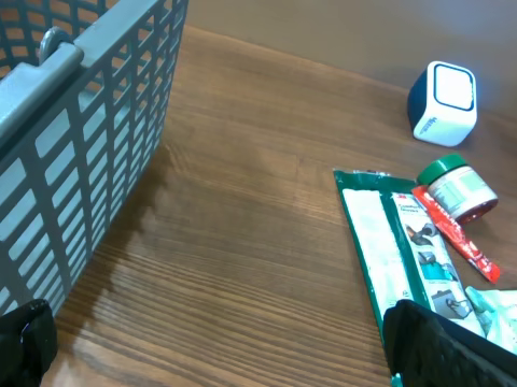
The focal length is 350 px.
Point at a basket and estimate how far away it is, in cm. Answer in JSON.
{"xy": [24, 102], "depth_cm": 13.1}
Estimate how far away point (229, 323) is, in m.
0.365
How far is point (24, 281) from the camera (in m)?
0.222
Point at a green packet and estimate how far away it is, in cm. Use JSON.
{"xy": [409, 272], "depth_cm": 42.4}
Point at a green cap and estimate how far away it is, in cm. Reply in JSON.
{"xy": [445, 165], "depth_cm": 49.5}
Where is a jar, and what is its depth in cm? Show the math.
Location: (462, 192)
Endpoints: (433, 162), (483, 214)
Size in pixels = sqrt((483 - 433)^2 + (214 - 162)^2) = 72 px
Actual size ≈ 9.5 cm
Distance = focal length * actual size / size in pixels = 350 * 9.5 / 72 = 46.2 cm
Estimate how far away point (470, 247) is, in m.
0.464
